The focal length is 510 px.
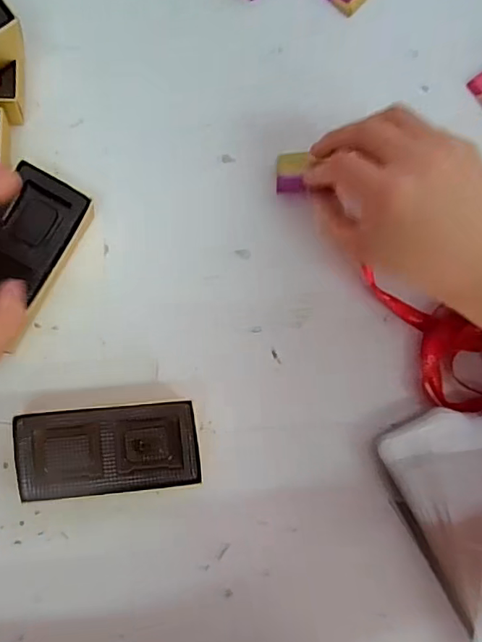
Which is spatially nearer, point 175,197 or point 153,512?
point 153,512

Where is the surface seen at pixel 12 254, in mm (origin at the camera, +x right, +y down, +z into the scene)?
(-148, -40, 302)

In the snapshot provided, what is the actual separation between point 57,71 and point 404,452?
35.4 centimetres

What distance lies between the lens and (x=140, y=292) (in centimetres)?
35.1

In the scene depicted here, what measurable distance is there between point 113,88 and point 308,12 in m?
0.16

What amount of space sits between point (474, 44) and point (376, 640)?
0.43m

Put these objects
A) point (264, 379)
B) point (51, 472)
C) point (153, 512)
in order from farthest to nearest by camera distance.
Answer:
1. point (264, 379)
2. point (153, 512)
3. point (51, 472)

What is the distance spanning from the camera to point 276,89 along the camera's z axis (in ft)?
1.32

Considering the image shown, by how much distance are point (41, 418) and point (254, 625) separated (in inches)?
7.82

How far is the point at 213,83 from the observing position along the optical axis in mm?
394

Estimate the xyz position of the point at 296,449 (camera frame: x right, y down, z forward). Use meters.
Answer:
(0.032, 0.093, 0.359)

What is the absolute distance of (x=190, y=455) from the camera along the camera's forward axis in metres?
0.31

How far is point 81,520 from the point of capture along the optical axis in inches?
12.19

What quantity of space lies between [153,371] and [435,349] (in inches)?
7.57

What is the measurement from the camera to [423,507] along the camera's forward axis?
13.38 inches

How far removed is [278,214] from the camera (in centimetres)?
38.0

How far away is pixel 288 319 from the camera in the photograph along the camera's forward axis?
1.208ft

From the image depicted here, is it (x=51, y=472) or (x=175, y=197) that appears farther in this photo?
(x=175, y=197)

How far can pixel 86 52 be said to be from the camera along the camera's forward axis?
37.4 cm

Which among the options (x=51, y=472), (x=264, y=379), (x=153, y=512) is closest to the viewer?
(x=51, y=472)

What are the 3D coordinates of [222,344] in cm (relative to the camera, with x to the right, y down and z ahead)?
(-1.9, 2.0, 35.6)

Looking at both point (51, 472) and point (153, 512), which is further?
point (153, 512)

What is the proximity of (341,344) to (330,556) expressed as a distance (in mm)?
145
